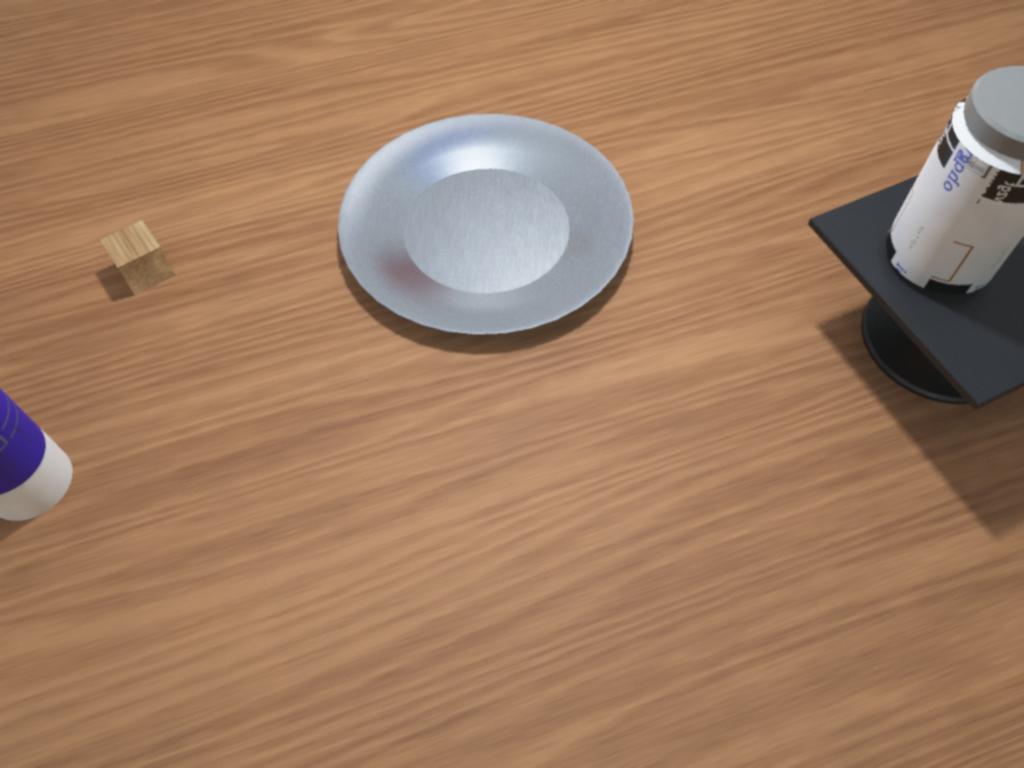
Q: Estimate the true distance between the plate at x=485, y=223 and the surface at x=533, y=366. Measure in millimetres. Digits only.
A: 150
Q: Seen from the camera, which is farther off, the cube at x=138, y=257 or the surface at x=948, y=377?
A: cube at x=138, y=257
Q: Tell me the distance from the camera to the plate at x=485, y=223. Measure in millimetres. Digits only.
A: 727
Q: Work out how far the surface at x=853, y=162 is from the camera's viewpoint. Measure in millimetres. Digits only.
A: 767
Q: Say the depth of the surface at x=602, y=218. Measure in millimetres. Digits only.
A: 716
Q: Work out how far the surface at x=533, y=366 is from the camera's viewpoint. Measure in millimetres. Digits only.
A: 654
